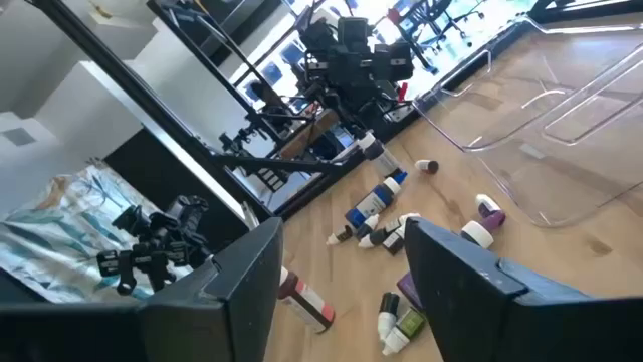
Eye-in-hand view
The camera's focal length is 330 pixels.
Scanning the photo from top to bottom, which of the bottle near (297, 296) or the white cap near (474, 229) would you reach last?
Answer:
the bottle
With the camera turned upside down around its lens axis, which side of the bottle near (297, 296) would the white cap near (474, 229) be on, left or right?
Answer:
left
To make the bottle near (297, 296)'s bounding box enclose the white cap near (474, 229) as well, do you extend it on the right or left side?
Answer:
right
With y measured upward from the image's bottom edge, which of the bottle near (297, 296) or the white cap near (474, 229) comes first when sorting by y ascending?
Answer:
the bottle
